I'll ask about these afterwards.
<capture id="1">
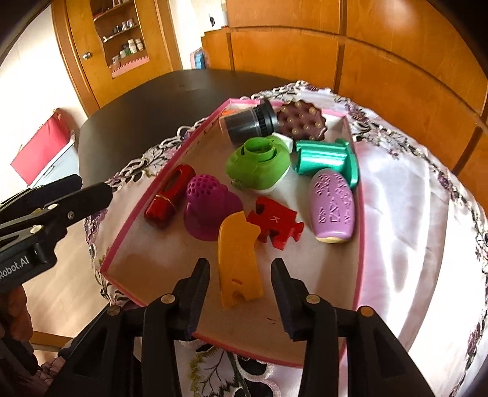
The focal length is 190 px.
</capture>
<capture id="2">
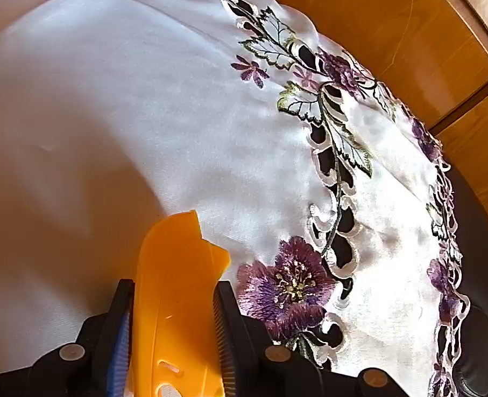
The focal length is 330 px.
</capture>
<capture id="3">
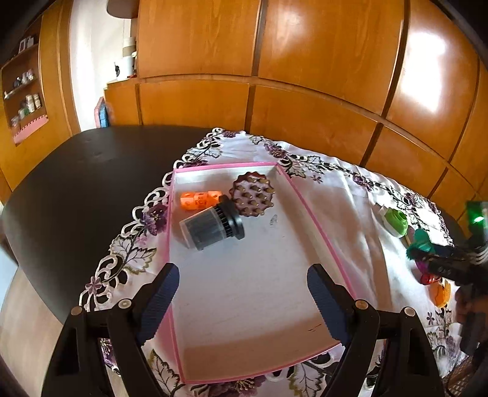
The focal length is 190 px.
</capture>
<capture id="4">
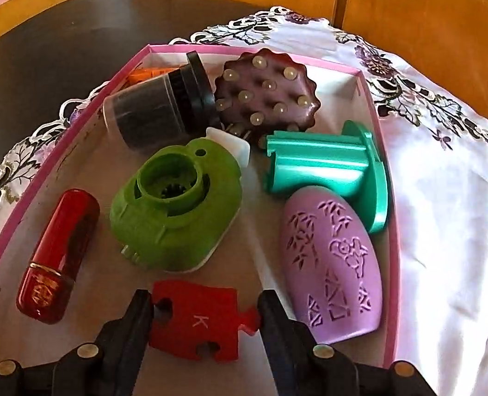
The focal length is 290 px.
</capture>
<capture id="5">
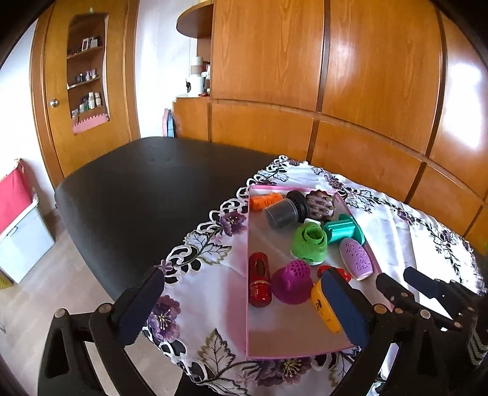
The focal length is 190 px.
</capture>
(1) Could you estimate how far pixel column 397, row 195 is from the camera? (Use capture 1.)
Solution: 17.0 centimetres
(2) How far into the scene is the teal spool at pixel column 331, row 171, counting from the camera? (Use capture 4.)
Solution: 13.7 centimetres
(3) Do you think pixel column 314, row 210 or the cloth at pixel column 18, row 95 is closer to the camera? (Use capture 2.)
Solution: The cloth at pixel column 18, row 95
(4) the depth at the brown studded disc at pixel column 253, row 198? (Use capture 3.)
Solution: 25.0 centimetres
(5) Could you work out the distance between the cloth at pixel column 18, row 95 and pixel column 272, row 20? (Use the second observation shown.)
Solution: 23.2 centimetres
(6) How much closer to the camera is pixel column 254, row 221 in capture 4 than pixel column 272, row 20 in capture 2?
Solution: 12.3 centimetres
